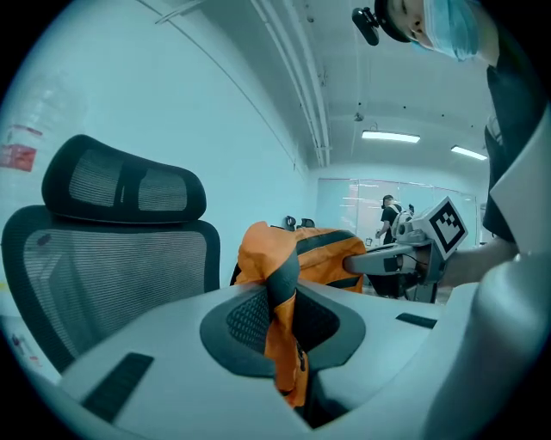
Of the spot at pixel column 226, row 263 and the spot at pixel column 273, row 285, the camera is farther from the spot at pixel column 226, row 263.
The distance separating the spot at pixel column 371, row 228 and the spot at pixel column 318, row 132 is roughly 108 inches.
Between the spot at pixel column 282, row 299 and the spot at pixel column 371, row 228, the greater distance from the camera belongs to the spot at pixel column 371, row 228.
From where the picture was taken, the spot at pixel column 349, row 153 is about 129 inches away.
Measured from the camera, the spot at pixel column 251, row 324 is 3 inches away.
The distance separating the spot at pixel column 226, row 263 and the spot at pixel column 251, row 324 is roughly 43 inches.
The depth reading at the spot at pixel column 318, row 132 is 88 inches.
